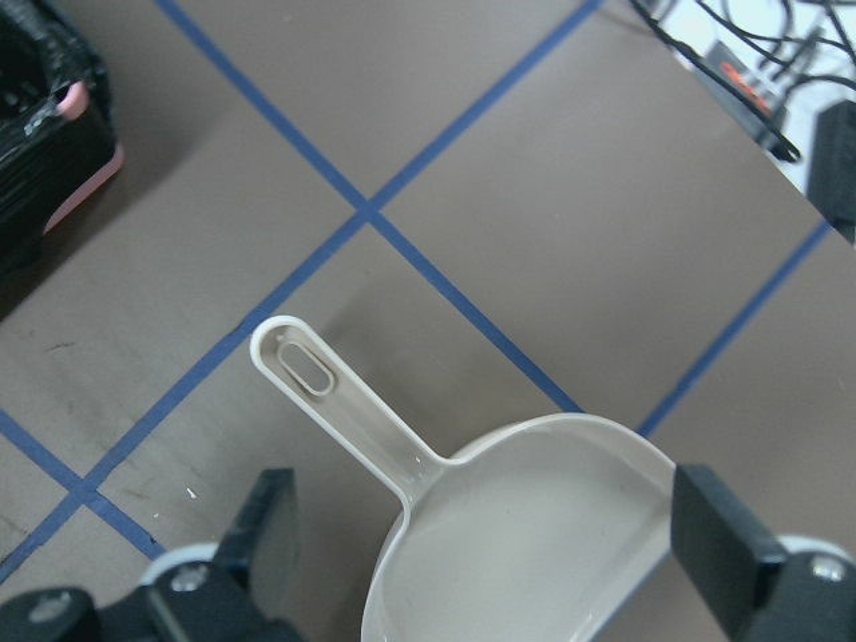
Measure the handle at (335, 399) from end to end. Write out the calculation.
Actual size ≈ 14.6 cm
Endpoints: (260, 325), (426, 488)
Size in the image = √((426 - 260)² + (488 - 325)²) = 233 px
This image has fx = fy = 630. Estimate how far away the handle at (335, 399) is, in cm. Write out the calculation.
Distance = focal length × actual size / size in the image = 630 × 14.6 / 233 = 39.5 cm
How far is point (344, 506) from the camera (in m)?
0.390
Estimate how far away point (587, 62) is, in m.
0.435
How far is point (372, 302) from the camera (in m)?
0.401
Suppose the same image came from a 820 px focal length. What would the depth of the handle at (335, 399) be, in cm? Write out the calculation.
Distance = focal length × actual size / size in the image = 820 × 14.6 / 233 = 51.4 cm
